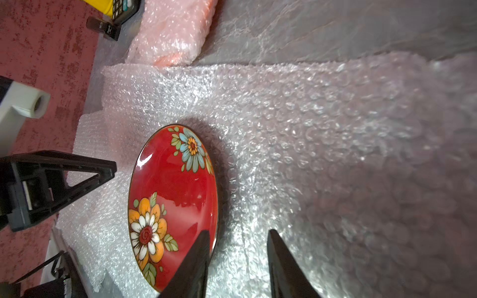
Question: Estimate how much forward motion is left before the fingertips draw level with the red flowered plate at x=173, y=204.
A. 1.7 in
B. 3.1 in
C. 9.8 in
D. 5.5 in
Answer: B

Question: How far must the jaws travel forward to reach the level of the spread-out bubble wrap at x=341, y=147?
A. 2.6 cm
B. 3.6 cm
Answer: B

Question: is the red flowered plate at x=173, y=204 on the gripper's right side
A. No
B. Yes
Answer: A

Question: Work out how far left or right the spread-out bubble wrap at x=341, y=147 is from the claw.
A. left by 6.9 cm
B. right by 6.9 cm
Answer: B

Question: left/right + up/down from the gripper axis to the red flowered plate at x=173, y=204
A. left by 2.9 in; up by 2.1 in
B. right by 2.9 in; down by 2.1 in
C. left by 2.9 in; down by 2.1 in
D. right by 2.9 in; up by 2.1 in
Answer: C

